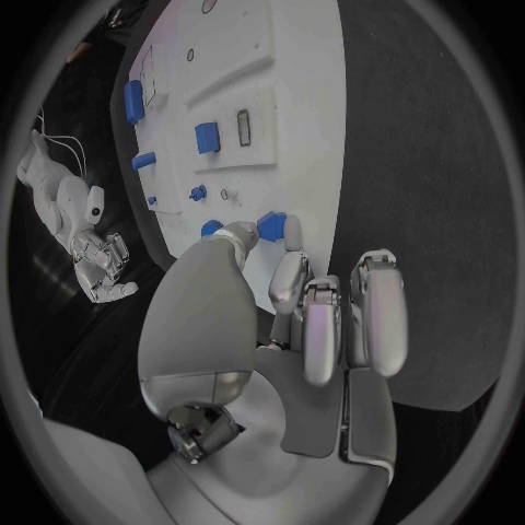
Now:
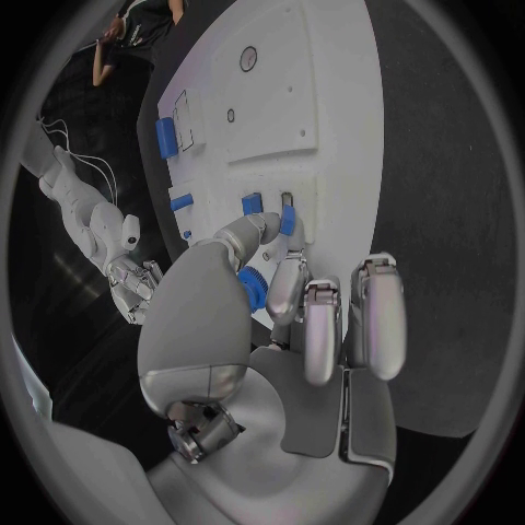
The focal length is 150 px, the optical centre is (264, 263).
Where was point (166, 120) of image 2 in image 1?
[134, 83]
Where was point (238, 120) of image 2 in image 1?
[197, 57]
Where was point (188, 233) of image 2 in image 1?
[153, 199]
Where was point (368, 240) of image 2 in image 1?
[342, 148]
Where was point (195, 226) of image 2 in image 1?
[159, 190]
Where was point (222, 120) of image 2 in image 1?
[183, 63]
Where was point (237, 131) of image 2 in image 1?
[196, 68]
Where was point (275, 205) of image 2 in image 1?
[230, 128]
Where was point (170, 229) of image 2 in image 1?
[140, 205]
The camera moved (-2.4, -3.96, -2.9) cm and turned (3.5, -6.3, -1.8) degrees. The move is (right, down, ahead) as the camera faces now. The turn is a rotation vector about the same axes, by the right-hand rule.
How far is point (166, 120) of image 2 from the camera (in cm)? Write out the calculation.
Same point in image 1: (134, 83)
Lens distortion: too large to triangulate
Estimated depth ≈ 17.8 cm
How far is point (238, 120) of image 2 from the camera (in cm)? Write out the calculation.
Same point in image 1: (197, 57)
Lens distortion: too large to triangulate
Estimated depth ≈ 12.4 cm
